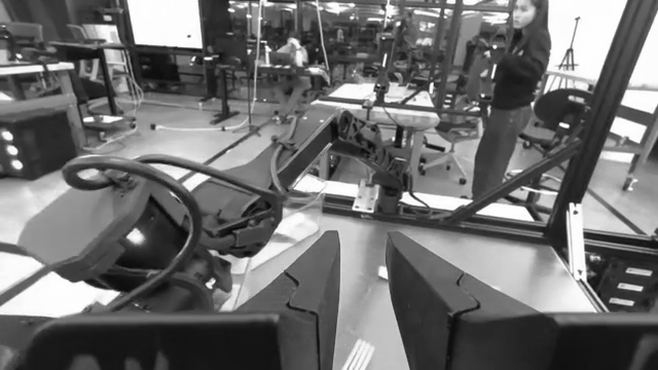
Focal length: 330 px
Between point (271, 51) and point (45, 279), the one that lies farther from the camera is point (271, 51).
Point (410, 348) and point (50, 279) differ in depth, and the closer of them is point (410, 348).
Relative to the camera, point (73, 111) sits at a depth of 9 ft.
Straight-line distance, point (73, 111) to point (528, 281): 11 ft.
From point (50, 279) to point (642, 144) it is 15 ft.
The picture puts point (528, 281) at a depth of 2 ft.
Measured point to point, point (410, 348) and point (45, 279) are 7 ft apart.
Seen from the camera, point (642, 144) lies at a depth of 10 ft.
